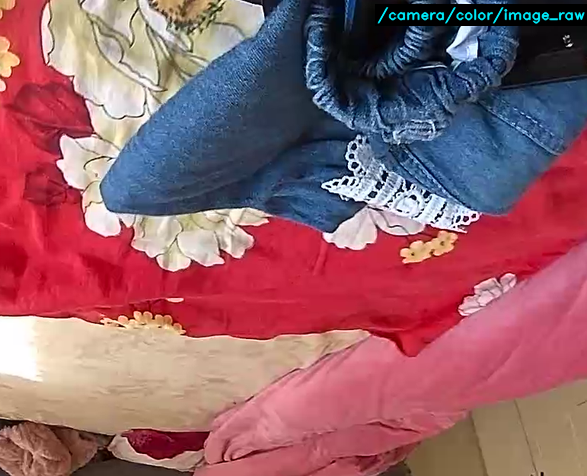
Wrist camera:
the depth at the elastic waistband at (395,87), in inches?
4.2
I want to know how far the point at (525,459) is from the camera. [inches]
93.0
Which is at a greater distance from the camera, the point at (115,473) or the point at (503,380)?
point at (115,473)
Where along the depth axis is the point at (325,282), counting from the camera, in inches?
16.0
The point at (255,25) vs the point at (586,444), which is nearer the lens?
point at (255,25)
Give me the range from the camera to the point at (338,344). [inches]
29.4
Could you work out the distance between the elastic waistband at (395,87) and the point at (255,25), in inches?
4.8
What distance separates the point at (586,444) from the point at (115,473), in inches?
90.1
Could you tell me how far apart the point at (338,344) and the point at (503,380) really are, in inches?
10.5
